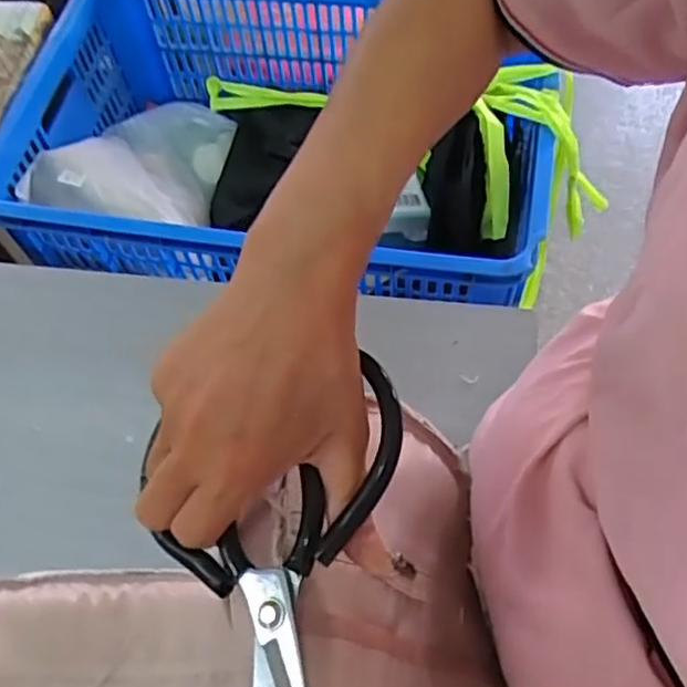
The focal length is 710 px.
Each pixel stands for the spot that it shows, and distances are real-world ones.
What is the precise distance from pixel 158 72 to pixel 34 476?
0.635 meters

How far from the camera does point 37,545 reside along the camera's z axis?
0.583m

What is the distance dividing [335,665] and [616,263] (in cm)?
138.7

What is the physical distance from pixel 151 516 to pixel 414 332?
370mm

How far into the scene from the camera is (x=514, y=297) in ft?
2.272

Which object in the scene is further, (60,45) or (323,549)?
(60,45)

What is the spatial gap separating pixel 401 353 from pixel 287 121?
437 millimetres

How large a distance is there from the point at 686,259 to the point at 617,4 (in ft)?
0.390

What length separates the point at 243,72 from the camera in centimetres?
100.4

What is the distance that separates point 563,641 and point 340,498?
0.136 meters

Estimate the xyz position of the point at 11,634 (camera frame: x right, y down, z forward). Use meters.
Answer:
(-0.234, 0.206, 0.502)

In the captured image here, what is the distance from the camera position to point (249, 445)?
287 millimetres

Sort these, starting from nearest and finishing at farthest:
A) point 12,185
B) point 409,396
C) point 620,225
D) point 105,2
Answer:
point 409,396 < point 12,185 < point 105,2 < point 620,225

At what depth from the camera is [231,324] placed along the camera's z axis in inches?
11.49

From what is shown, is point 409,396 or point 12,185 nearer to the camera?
point 409,396

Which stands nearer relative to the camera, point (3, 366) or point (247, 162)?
point (3, 366)

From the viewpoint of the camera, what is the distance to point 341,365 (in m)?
0.304

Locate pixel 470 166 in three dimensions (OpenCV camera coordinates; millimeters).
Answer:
(130, -181, 731)

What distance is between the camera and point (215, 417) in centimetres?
28.8

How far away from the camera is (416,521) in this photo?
43.4 centimetres

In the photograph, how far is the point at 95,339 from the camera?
0.639 m

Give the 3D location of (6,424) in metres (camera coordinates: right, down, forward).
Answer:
(-0.295, 0.071, 0.622)

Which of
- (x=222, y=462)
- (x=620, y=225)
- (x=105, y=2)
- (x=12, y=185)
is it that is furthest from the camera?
(x=620, y=225)
